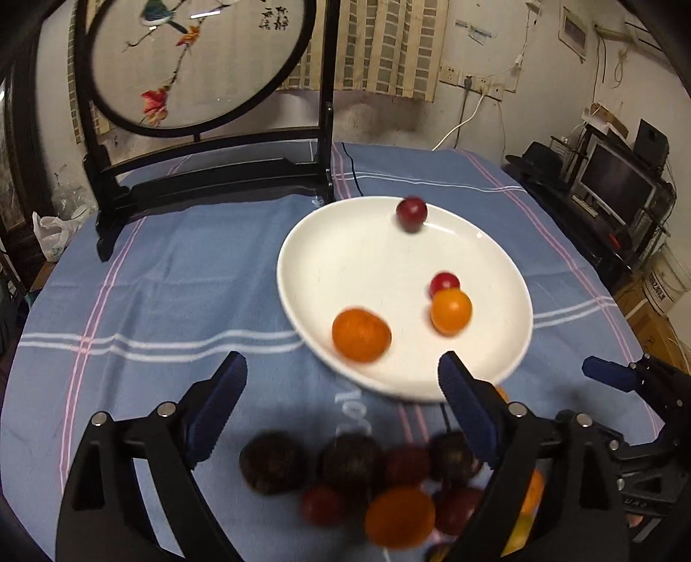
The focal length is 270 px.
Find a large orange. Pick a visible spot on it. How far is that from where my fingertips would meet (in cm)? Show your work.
Where the fingertips would meet: at (341, 353), depth ≈ 13.1 cm
Large orange: at (361, 334), depth ≈ 17.8 cm
Ahead = object depth - fingertip depth = 17.8 - 13.1 = 4.7 cm
Right of the fingertips ≈ 1.4 cm
Down from the fingertips ≈ -0.1 cm
Straight-line distance = √(ahead² + right² + down²) = √(4.7² + 1.4² + (-0.1)²) = 4.9 cm
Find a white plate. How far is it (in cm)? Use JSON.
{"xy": [349, 254], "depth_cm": 28.6}
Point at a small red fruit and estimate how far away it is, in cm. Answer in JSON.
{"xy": [411, 211], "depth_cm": 29.9}
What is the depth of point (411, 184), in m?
0.436
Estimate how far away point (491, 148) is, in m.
0.999
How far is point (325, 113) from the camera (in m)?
0.282
